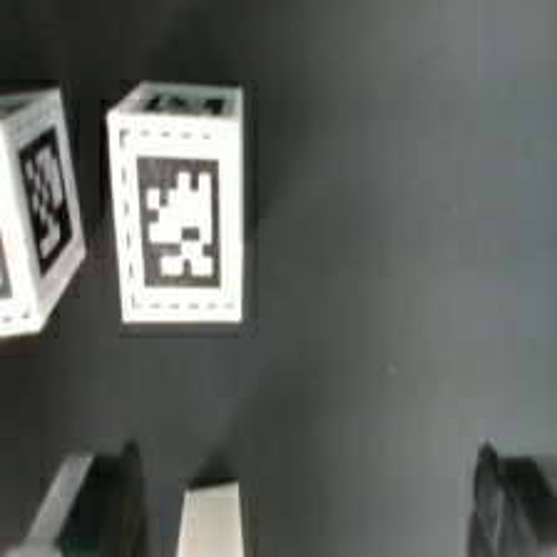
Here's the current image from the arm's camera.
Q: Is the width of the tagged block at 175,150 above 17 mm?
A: yes
